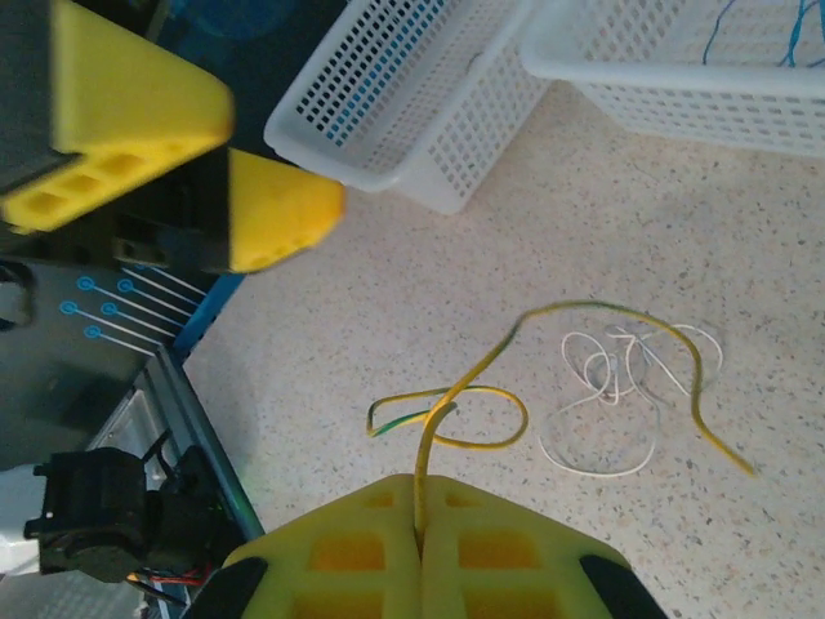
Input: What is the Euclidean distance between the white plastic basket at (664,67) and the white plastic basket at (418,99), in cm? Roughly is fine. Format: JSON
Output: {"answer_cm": 35}
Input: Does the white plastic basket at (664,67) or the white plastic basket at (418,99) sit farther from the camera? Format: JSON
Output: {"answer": "white plastic basket at (418,99)"}
